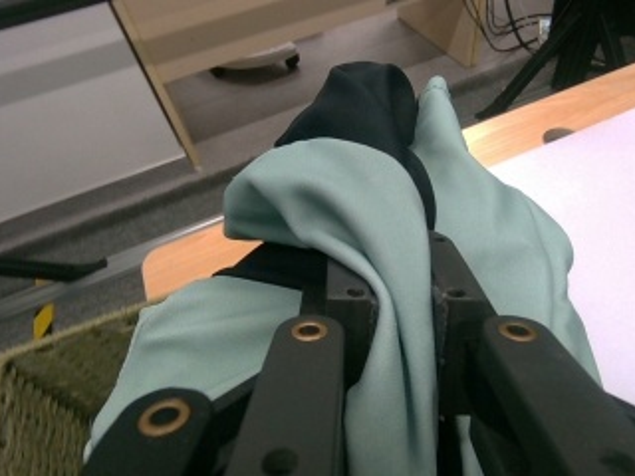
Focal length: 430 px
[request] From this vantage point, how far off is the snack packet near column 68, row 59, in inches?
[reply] No snack packet in view, so I can't say.
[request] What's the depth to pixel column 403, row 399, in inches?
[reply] That's 3.1 inches.
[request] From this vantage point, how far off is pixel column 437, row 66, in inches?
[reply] 69.1 inches from the camera.
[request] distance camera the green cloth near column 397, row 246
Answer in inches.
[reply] The camera is 3.6 inches from the green cloth near column 397, row 246.
